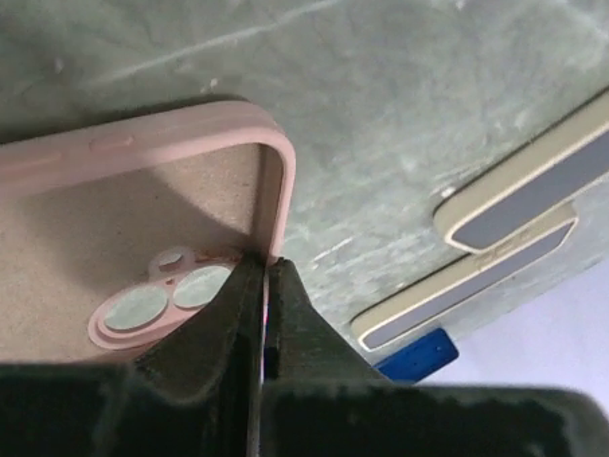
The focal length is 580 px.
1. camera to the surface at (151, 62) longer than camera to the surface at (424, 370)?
no
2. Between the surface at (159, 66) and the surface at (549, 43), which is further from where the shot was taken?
Probably the surface at (549, 43).
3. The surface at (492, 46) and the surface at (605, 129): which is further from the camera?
The farther one is the surface at (605, 129).
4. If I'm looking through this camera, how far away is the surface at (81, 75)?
93mm.
